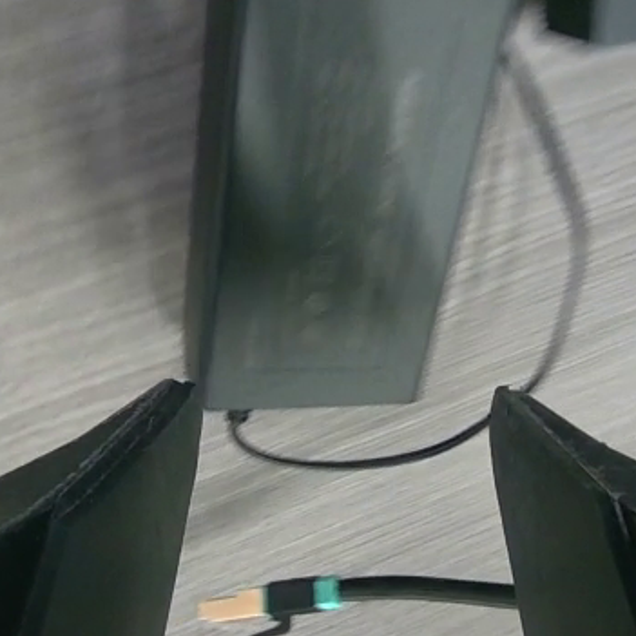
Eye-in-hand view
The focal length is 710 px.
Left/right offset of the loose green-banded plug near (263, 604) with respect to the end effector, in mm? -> left 24 mm
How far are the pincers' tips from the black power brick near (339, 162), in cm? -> 4.8 cm
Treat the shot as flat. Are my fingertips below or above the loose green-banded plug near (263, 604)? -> above
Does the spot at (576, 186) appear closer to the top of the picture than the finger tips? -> yes
